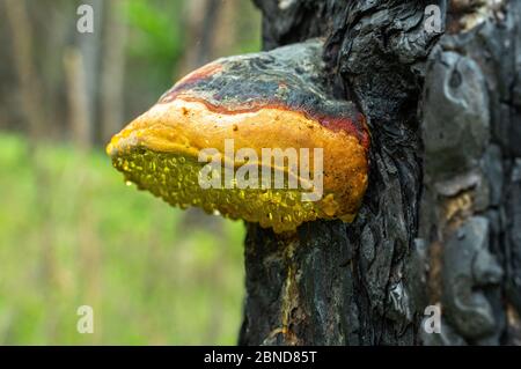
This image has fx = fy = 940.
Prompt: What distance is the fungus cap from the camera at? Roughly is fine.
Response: 0.39 m

